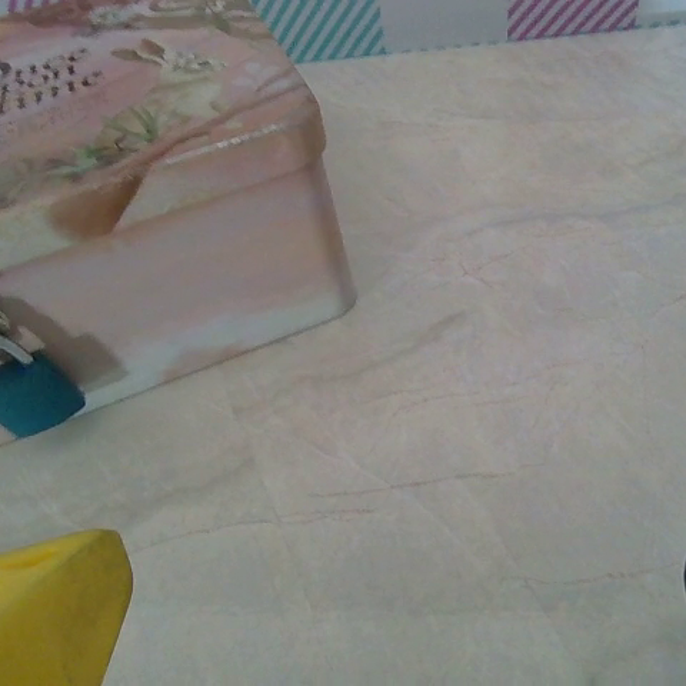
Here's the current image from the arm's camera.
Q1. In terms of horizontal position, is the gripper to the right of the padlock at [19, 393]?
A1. Yes.

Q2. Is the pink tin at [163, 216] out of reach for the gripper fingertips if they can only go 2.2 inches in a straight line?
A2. Yes.

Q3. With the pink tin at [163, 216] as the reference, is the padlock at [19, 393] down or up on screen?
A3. down

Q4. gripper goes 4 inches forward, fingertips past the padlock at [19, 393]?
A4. Yes.

